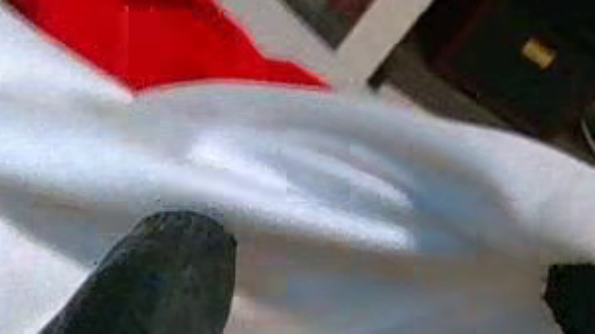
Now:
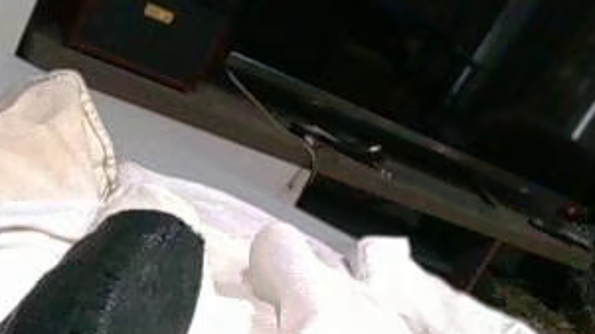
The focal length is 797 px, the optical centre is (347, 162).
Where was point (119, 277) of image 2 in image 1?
on the gripper
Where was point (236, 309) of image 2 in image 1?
out of view
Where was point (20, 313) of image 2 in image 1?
on the gripper
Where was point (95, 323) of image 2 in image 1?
on the gripper
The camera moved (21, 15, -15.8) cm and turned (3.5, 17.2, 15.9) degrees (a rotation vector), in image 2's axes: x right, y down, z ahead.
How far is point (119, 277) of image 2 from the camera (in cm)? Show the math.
Match in image 1: it moves with the camera, so can't triangulate
Estimated depth: about 8.2 cm
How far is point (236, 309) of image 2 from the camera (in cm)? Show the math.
Match in image 1: out of view, so can't triangulate
Estimated depth: about 44.8 cm
